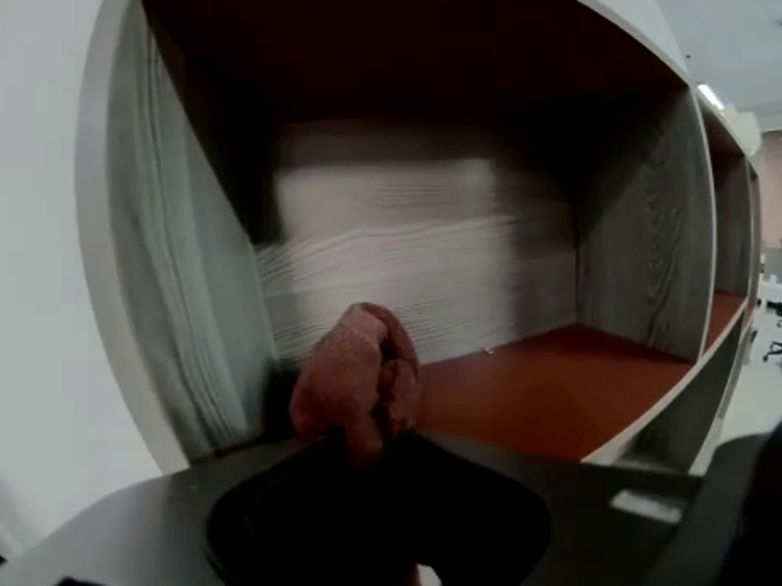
<question>Before the grasp: does the pinkish-brown cloth located at [357, 384] fit within a 1.2 in grip aperture?</question>
<answer>nope</answer>
